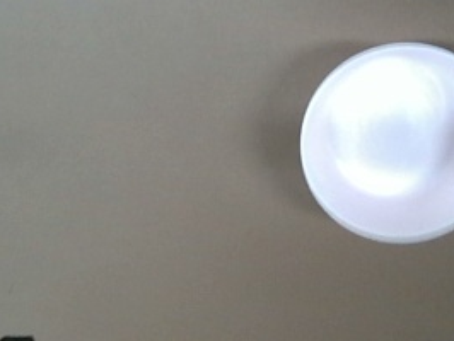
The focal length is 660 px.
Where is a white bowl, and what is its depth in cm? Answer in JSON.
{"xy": [401, 147], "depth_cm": 41.9}
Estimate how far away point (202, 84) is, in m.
0.420
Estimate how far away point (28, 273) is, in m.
0.459
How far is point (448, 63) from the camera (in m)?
0.395
